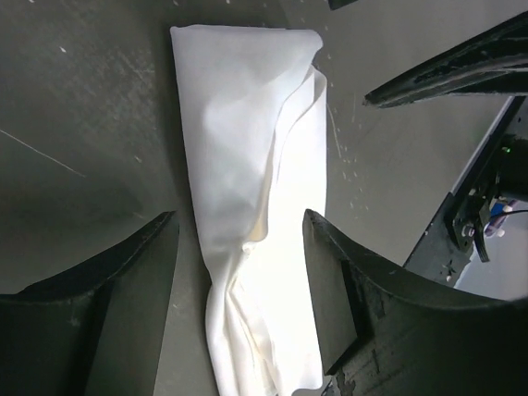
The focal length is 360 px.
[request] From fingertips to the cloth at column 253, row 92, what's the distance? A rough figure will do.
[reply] Approximately 52 mm.
